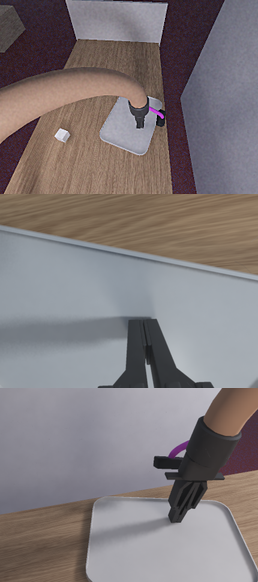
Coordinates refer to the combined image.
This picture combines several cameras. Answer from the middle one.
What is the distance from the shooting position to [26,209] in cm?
8.2

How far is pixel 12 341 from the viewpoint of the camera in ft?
0.429

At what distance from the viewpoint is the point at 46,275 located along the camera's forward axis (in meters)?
0.096

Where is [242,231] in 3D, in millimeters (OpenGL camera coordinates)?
(71, 37, -74)

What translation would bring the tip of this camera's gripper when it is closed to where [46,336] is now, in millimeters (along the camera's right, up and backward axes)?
(-96, -14, -19)

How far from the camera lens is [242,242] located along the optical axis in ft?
0.251

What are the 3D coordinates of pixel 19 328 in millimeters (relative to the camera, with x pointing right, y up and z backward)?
(-113, -38, -121)

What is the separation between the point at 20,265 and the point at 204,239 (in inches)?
5.48

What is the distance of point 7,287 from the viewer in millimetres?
105

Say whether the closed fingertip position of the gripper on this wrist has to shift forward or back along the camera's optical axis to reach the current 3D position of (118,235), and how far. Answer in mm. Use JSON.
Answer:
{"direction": "back", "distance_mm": 20}

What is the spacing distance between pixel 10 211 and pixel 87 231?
5.7 centimetres

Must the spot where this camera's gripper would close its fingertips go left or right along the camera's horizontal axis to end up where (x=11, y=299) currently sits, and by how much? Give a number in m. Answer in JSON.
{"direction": "left", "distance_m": 0.120}

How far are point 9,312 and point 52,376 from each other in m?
0.092

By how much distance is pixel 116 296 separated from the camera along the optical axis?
0.318ft

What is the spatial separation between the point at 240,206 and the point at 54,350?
0.639 feet

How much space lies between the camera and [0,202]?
0.082 metres

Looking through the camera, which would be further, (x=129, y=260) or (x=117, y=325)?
(x=117, y=325)

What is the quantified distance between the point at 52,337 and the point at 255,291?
179 millimetres

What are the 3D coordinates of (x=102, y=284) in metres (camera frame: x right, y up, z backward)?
(-0.021, 0.006, -0.094)

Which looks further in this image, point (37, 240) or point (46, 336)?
point (46, 336)

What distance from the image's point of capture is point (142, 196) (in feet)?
0.240

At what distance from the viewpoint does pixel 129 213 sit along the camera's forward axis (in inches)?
3.04

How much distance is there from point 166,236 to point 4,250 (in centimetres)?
12.2

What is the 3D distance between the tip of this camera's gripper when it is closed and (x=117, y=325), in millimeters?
22

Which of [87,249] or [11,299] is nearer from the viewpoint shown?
[87,249]
